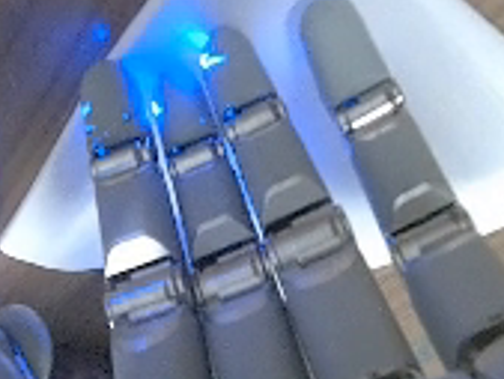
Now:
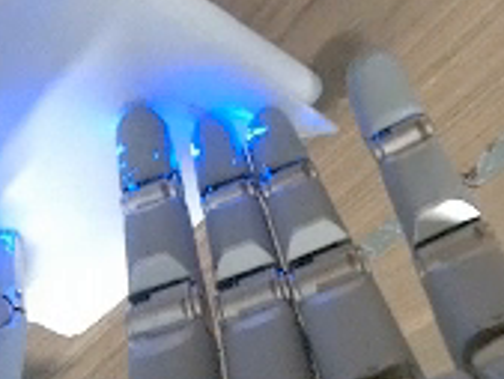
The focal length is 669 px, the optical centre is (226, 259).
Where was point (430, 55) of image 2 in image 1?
out of view
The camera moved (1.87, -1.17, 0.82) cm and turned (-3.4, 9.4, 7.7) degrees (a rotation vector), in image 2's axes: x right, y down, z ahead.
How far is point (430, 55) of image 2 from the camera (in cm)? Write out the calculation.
In image 1: out of view, so can't triangulate
Depth ≈ 18.8 cm
